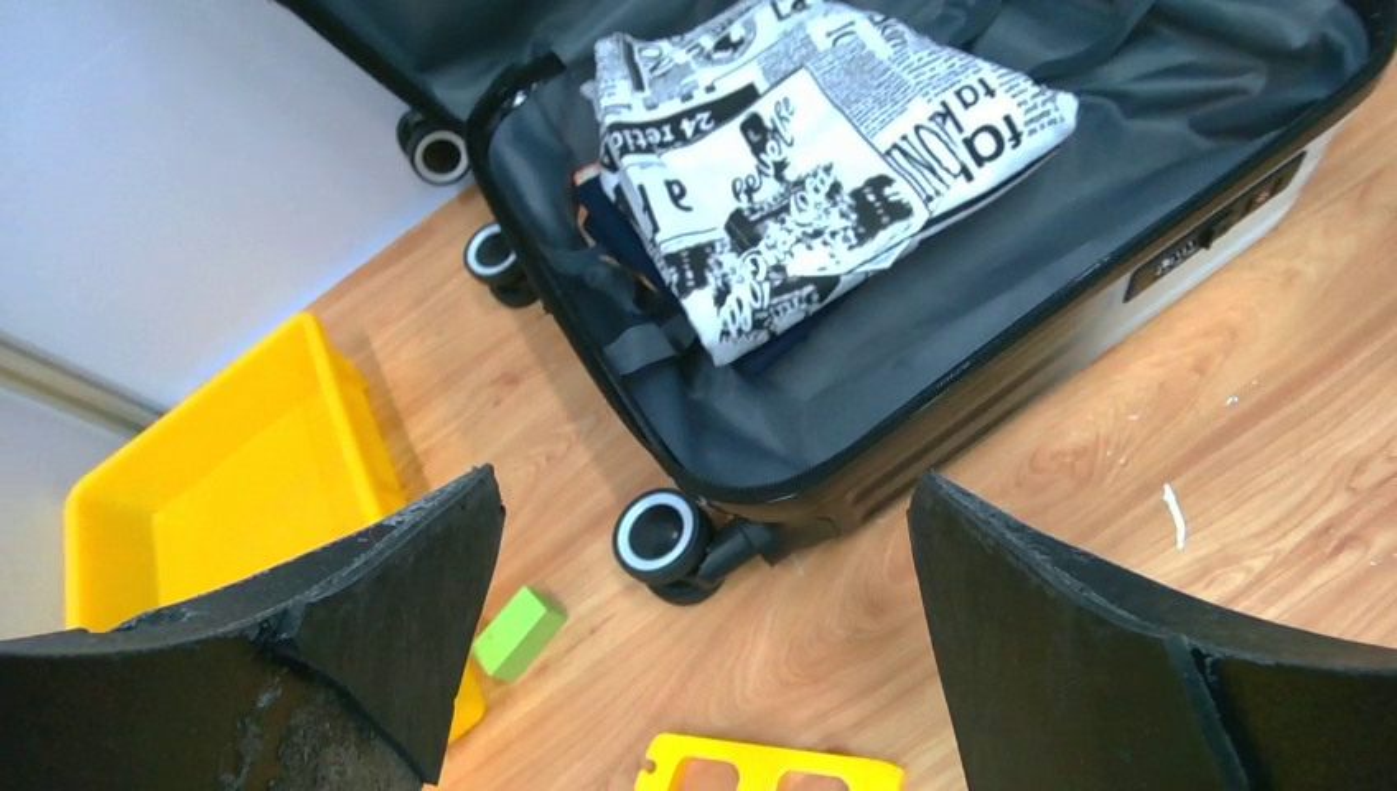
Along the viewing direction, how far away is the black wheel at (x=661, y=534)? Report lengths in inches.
I'd say 15.4in.

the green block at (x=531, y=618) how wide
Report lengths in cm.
About 3.4cm, judging by the image.

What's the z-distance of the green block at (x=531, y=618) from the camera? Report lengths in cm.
Somewhere near 41.9cm.

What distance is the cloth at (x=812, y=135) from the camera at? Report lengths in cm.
That's 41.6cm.

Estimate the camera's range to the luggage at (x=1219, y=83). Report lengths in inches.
Looks like 15.6in.

